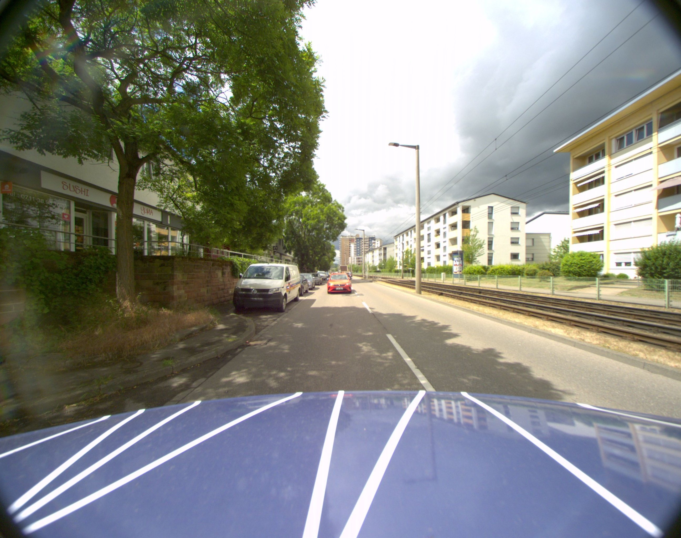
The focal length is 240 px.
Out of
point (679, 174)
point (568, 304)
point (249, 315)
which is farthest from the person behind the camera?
point (679, 174)

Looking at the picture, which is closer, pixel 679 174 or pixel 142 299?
pixel 142 299

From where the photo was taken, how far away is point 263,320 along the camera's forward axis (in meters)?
8.38

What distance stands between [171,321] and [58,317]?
210 centimetres

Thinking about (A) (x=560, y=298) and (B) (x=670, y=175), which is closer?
(A) (x=560, y=298)

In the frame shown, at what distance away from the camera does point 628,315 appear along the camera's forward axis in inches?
364

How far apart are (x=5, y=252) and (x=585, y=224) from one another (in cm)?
3667

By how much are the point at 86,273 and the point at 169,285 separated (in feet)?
5.73

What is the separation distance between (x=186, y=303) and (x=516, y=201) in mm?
51305

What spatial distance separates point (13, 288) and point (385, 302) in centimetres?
1160

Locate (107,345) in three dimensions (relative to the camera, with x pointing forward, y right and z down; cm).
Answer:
(422, -413, 130)

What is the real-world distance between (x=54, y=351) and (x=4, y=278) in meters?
1.45

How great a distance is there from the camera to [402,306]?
10752 millimetres

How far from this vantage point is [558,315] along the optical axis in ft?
29.7

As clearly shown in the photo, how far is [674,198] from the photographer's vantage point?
17.4 metres

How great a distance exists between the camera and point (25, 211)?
10628 mm

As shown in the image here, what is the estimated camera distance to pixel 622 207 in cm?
2119

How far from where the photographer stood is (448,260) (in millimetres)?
45998

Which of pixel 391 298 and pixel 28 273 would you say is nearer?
pixel 28 273

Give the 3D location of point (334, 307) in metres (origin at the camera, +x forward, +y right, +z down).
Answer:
(11.18, -0.33, 1.66)

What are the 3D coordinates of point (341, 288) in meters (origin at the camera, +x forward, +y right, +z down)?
(16.80, -0.03, 1.18)

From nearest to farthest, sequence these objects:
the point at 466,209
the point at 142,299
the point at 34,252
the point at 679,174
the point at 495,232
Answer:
the point at 34,252 < the point at 142,299 < the point at 679,174 < the point at 495,232 < the point at 466,209

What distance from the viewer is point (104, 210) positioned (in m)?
9.03
